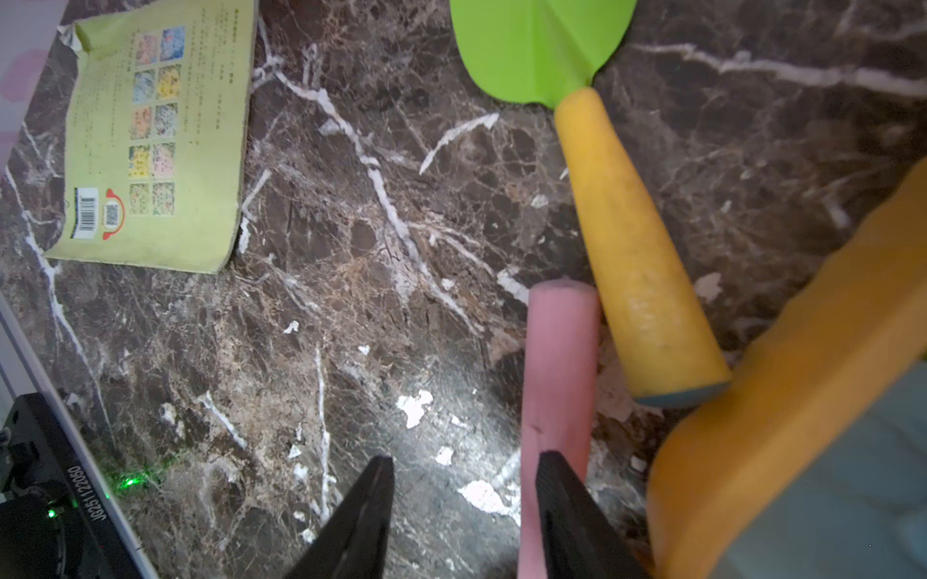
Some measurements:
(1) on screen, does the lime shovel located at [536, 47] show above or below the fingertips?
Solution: above
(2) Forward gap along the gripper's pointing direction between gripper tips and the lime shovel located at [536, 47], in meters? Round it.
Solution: approximately 0.10 meters
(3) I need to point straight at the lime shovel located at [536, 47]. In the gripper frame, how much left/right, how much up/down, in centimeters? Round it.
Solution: 3 centimeters to the right, 11 centimeters up
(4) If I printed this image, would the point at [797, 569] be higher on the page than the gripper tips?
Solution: no
